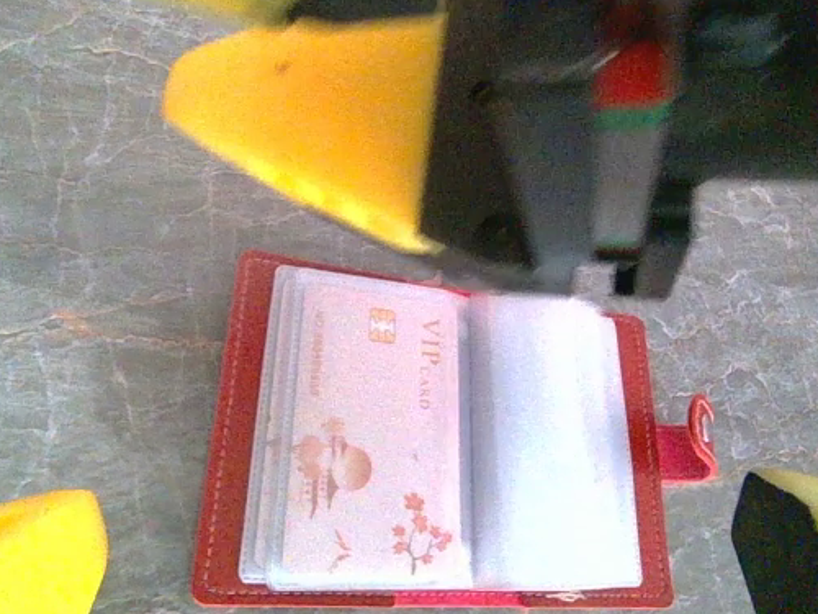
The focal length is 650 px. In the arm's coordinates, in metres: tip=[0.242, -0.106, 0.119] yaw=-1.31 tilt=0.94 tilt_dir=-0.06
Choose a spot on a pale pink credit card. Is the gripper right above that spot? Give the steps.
Pale pink credit card: at (378, 439)
Where the gripper would land: (282, 529)
Gap right in the picture ≈ 0.028 m
Gap up in the picture ≈ 0.026 m
Picture right, in the arm's axes = (cos(yaw), sin(yaw)) = (cos(-1.31), sin(-1.31)) = (0.258, -0.966)
Picture up, in the arm's axes = (-sin(yaw), cos(yaw)) = (0.966, 0.258)
Move = gap right × picture right + gap up × picture up = 0.028 × (0.258, -0.966) + 0.026 × (0.966, 0.258) = (0.032, -0.020) m
Goal = tip + move = (0.242, -0.106) + (0.032, -0.020) = (0.274, -0.126) m
Distance to move = √(0.032² + (-0.020)²) = 0.038 m
Lined up (within 0.02 m)? 0.038 ≥ 0.02, so no
